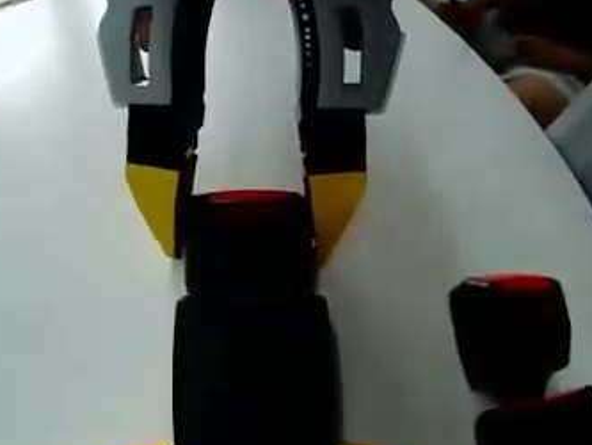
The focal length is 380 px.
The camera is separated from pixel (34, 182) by 18.3 centimetres.
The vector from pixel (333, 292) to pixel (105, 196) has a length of 12.5 centimetres.
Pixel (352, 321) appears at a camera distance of 14.8 centimetres.
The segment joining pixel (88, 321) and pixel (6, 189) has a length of 11.7 centimetres.
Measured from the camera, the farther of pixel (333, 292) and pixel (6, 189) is pixel (6, 189).
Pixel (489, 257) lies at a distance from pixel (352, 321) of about 8.5 centimetres.
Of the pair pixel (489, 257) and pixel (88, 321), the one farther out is pixel (489, 257).
